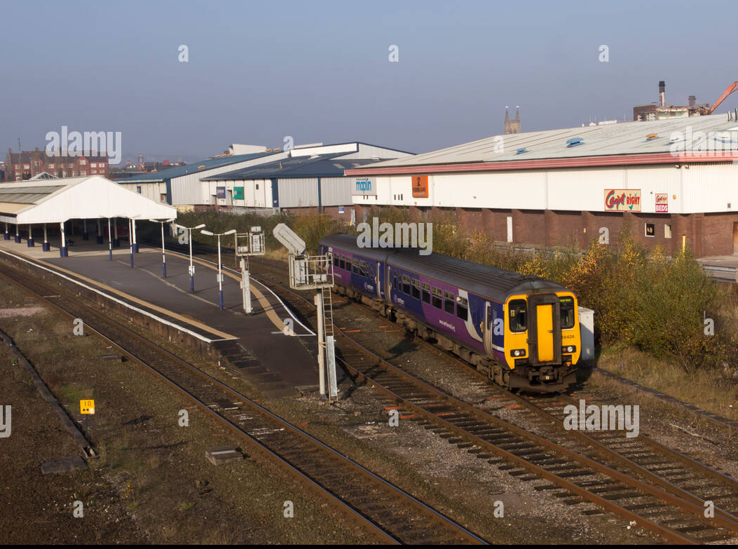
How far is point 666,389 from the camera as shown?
61.7 feet

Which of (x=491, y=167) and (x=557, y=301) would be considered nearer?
(x=557, y=301)

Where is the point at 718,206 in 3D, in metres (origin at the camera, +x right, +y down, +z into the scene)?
(17.78, -3.46, 38.05)

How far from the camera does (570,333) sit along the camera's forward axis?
18.2m

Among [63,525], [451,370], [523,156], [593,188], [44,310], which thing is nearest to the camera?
[63,525]

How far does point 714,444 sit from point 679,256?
28.2 ft

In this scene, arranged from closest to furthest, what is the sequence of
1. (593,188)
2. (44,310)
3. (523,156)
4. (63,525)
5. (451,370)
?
(63,525), (451,370), (44,310), (593,188), (523,156)

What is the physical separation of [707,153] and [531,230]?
45.8 ft

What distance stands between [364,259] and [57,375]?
40.2 feet

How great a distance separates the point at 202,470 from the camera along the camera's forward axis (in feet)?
46.7

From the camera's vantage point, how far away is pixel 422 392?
764 inches

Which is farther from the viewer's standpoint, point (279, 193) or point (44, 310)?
point (279, 193)

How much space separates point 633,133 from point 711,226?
12870mm

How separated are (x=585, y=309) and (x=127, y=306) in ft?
59.4

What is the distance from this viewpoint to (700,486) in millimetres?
12903

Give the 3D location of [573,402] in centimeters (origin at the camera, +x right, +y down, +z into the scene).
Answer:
(500, 312, 1844)

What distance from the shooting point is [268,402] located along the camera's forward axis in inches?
740

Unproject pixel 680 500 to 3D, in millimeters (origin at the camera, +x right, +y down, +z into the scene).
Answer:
(5013, 3636, 12113)

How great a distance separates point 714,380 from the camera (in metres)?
19.2

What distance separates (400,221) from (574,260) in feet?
71.1

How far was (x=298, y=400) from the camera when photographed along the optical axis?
62.4 ft

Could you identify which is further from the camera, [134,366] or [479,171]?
[479,171]

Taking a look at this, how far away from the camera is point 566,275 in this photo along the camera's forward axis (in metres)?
25.4
